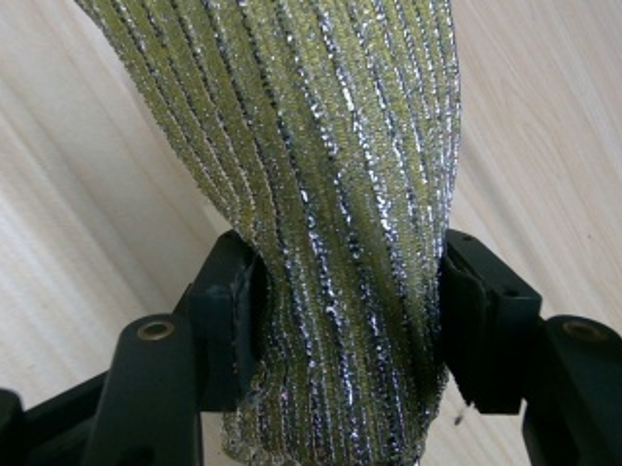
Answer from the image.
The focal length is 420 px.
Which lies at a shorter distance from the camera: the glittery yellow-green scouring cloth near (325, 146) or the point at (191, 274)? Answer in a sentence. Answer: Depth-wise, of the glittery yellow-green scouring cloth near (325, 146) and the point at (191, 274), the nearer is the glittery yellow-green scouring cloth near (325, 146).
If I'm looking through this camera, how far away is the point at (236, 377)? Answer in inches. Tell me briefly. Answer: The point at (236, 377) sits 3.0 inches from the camera.
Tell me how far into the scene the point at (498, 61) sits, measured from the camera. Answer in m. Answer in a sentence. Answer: Along the camera's viewing axis, the point at (498, 61) is 0.226 metres out.
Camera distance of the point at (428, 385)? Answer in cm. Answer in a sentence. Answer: From the lens, the point at (428, 385) is about 8.3 centimetres away.
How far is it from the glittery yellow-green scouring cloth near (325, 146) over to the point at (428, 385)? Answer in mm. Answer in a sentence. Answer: The real-world distance between the glittery yellow-green scouring cloth near (325, 146) and the point at (428, 385) is approximately 51 millimetres.
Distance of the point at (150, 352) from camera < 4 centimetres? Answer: No.
